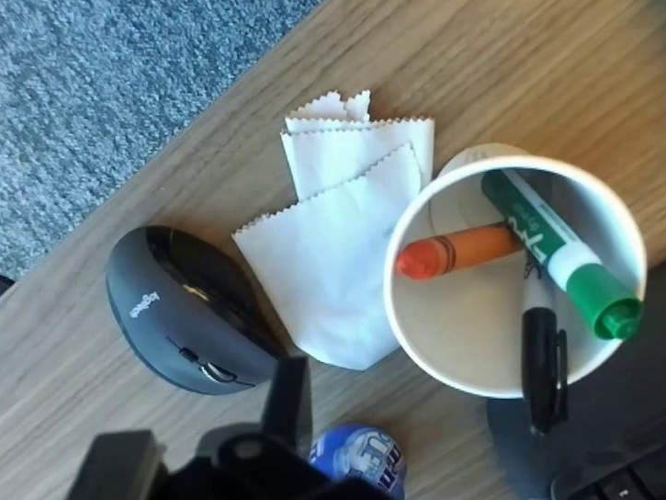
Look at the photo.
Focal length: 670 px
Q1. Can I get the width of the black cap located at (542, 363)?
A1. 16 mm

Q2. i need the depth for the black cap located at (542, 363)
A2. 244 mm

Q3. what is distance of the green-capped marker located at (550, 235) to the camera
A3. 253 mm

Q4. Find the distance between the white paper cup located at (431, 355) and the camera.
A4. 258 mm

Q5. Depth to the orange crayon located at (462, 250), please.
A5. 254 mm

